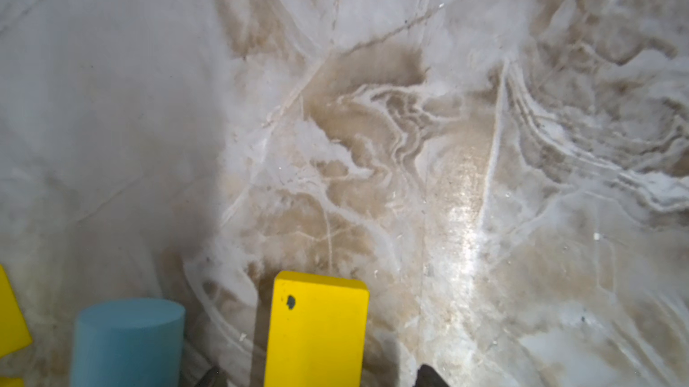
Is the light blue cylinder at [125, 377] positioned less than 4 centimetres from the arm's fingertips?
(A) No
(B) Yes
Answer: A
